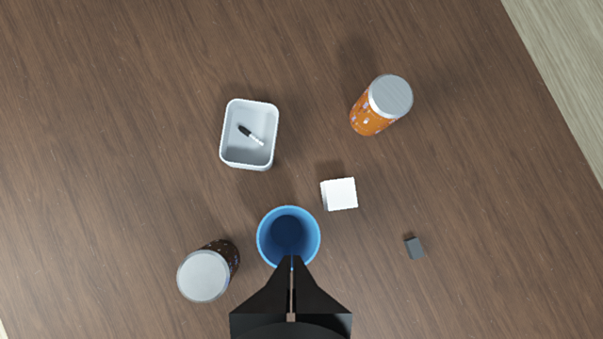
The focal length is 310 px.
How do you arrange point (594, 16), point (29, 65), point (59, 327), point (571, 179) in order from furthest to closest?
point (594, 16) → point (571, 179) → point (29, 65) → point (59, 327)

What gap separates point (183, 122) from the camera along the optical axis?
20.66 inches

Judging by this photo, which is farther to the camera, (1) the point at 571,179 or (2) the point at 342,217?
(1) the point at 571,179

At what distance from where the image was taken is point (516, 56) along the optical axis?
1.931 feet

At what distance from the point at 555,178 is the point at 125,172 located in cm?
76.5

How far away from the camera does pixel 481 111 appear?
0.570 metres

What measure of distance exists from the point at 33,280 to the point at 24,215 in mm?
104

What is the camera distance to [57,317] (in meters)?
0.477

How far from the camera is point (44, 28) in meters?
0.524

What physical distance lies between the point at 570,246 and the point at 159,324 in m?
0.725

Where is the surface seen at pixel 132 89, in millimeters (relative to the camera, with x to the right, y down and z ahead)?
(-290, -136, 524)

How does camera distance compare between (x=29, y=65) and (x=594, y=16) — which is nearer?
(x=29, y=65)

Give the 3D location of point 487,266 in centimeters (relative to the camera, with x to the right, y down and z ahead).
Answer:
(32.8, 17.2, 53.9)

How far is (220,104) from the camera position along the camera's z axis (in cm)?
53.3

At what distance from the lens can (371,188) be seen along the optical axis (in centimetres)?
53.8

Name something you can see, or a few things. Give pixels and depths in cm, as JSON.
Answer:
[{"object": "can", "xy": [208, 271], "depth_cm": 38.5}, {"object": "cup", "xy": [287, 235], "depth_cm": 51.4}, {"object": "block", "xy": [338, 194], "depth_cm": 48.5}, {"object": "tray", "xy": [243, 144], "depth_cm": 52.6}]

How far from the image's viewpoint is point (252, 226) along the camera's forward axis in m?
0.515

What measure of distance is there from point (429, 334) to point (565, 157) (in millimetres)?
415
